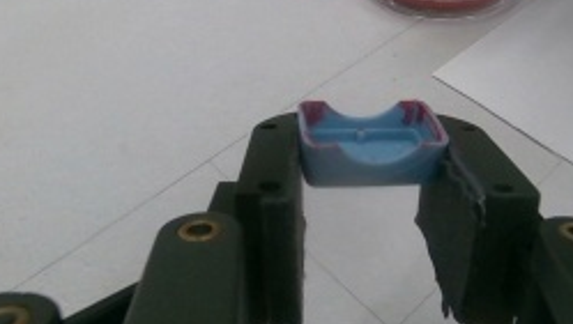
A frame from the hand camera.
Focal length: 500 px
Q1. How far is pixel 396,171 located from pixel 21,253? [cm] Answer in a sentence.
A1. It comes to 14.3 centimeters.

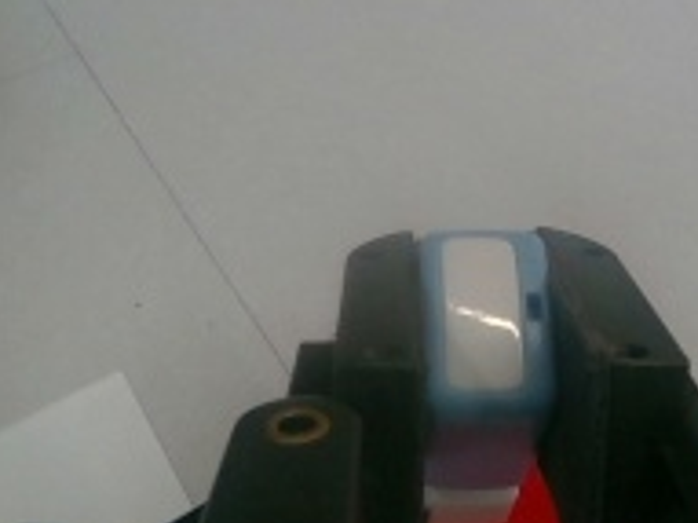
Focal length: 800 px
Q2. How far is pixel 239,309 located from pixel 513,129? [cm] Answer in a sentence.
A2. It comes to 8.4 centimeters.

